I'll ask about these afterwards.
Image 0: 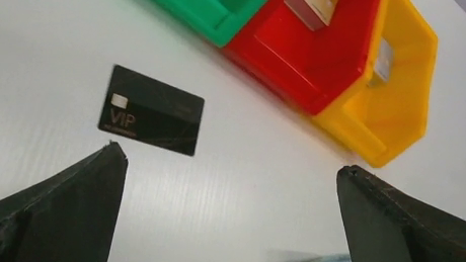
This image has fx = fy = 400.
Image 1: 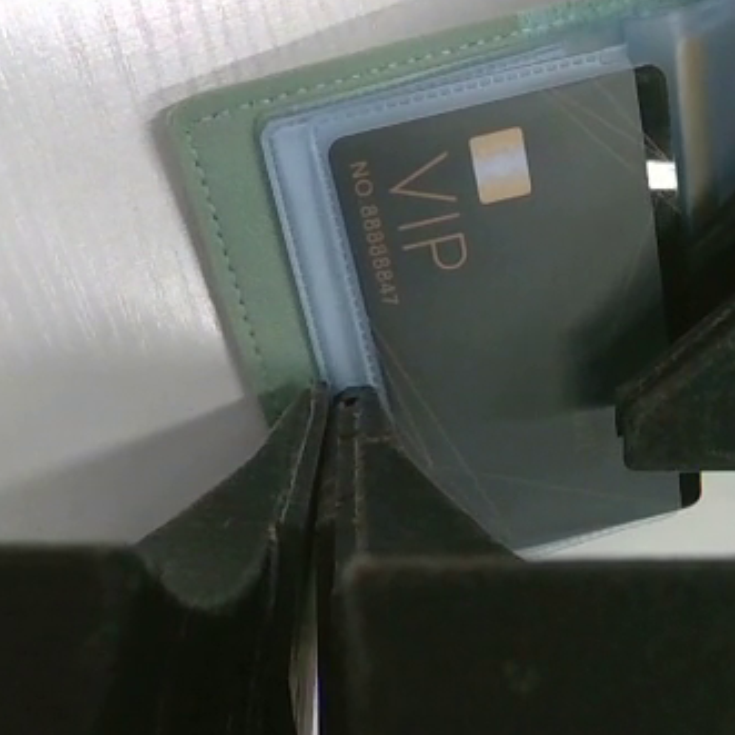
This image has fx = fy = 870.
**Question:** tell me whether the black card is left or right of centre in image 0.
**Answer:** left

